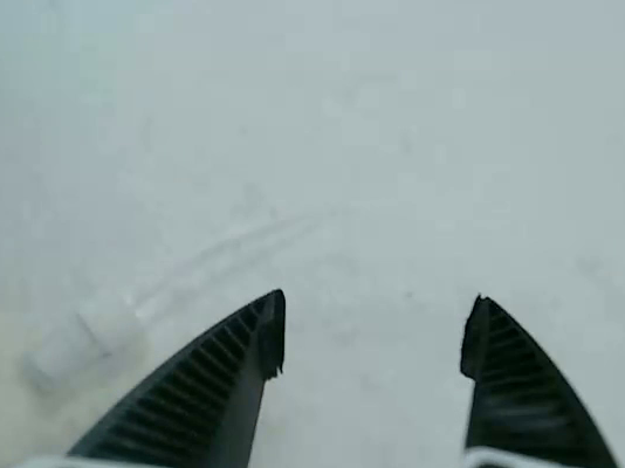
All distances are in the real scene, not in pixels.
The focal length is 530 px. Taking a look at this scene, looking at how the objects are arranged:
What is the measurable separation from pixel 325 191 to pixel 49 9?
20.7 cm

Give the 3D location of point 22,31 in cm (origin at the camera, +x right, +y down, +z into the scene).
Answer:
(-16.7, -11.7, 30.6)

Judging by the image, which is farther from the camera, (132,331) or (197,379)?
(132,331)

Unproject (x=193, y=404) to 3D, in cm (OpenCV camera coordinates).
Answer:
(-2.1, 3.1, 9.5)

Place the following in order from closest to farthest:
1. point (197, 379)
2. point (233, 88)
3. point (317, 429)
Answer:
point (197, 379) < point (317, 429) < point (233, 88)

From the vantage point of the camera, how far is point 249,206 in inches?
9.77

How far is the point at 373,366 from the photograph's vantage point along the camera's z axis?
21.2 centimetres

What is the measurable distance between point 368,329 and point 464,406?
47 millimetres

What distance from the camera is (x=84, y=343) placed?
21.1 cm

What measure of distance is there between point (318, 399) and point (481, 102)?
0.612 feet

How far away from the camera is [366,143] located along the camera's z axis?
0.892 ft

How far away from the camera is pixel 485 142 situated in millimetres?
277

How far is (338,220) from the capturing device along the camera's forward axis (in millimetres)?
246

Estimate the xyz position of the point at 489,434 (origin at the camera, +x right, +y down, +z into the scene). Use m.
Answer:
(0.029, 0.032, 0.085)

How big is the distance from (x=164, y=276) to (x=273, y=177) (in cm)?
7.1

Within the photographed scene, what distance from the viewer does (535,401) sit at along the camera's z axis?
0.09 meters

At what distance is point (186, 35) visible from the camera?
30.9 centimetres

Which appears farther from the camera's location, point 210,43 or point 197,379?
point 210,43

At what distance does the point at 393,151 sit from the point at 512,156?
0.202 ft

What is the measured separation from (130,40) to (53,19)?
5.1cm

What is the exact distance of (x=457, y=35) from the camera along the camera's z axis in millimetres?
320

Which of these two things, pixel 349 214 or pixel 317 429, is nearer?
pixel 317 429

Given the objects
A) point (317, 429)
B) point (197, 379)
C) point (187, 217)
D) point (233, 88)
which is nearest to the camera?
point (197, 379)
